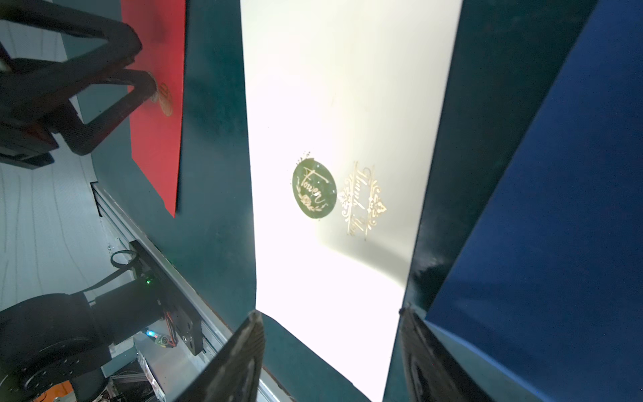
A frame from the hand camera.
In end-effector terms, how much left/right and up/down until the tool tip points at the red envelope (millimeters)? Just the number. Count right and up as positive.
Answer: [-135, +126]
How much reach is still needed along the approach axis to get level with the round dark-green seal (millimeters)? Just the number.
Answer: 49
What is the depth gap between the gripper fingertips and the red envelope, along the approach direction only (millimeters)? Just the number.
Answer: 152
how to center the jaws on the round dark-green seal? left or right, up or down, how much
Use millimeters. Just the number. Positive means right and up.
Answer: [-8, +41]
